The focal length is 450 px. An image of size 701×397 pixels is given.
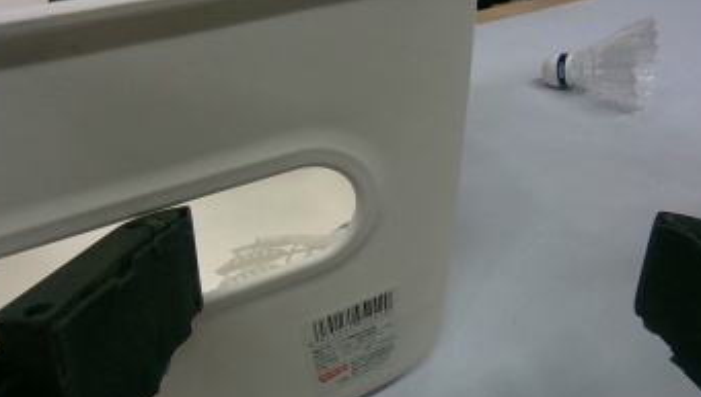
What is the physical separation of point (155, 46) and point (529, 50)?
0.425 metres

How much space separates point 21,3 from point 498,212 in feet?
0.960

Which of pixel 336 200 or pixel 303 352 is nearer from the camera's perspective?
pixel 303 352

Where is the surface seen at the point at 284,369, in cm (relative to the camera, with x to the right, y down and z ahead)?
(-2.0, 5.3, 13.9)

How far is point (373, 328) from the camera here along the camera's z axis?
0.148m

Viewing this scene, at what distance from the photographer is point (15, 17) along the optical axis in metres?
0.068

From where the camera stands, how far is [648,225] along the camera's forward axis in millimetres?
228

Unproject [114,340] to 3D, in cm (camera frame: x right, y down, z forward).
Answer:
(-3.1, 1.9, 6.0)

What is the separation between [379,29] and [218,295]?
74mm

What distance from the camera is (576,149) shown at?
29.1 centimetres

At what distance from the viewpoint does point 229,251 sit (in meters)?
0.237

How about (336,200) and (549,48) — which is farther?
(549,48)

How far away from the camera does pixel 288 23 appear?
87 millimetres

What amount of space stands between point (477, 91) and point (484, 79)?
2.6 centimetres

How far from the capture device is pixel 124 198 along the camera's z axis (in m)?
0.090

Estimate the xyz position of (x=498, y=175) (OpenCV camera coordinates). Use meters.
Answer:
(0.092, -0.014, 0.274)

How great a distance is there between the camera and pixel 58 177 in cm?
8.3

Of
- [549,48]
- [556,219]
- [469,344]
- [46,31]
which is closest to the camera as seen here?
[46,31]

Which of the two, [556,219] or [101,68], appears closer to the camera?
[101,68]

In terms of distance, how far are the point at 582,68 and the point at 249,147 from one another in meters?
0.323

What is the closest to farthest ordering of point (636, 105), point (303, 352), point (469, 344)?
point (303, 352) < point (469, 344) < point (636, 105)

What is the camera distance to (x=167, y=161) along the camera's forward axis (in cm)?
9.0

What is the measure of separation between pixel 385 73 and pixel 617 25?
1.590 ft
